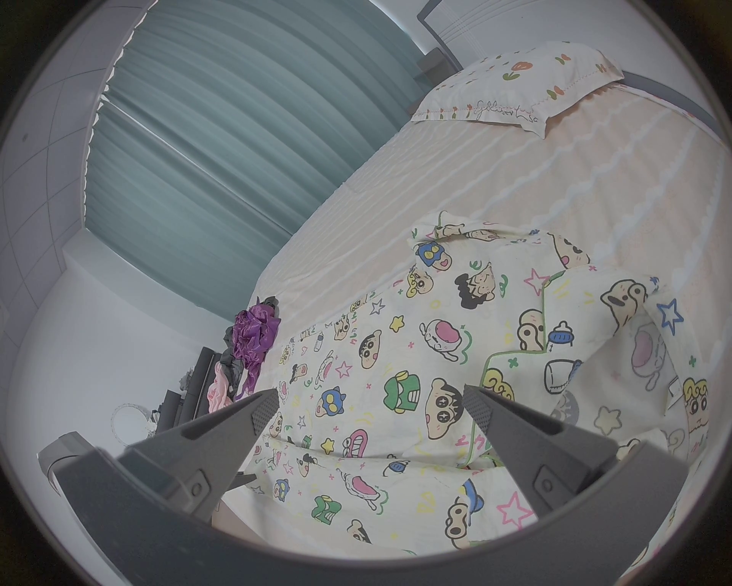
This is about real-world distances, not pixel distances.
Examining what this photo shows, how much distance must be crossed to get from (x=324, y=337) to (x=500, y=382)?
295 mm

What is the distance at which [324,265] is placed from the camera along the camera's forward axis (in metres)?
0.548

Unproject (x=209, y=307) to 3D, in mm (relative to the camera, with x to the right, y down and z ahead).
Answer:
(-1963, 170, 2075)

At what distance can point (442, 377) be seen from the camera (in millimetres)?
168

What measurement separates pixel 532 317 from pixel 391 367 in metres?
0.160

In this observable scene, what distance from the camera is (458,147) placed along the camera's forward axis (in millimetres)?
366

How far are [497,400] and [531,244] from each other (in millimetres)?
158

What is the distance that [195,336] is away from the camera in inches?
76.23

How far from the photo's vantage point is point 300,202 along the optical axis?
1366mm

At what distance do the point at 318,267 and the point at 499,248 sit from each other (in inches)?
19.42

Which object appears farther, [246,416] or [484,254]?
[484,254]

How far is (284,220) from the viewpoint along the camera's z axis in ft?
4.750

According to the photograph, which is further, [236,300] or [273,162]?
[236,300]

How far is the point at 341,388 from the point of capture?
269mm

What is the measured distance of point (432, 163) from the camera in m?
0.412

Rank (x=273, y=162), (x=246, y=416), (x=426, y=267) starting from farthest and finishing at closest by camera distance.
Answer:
(x=273, y=162) → (x=426, y=267) → (x=246, y=416)

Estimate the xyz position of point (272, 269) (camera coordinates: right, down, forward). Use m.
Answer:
(-0.603, -0.154, 1.201)

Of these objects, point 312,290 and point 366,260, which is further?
point 312,290

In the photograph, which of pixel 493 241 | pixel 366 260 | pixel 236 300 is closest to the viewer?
pixel 493 241

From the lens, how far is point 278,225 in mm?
1457

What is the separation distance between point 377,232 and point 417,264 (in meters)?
0.204

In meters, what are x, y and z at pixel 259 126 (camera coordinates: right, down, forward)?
(-0.701, -1.104, 0.962)

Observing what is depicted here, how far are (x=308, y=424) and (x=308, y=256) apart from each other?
1.922ft
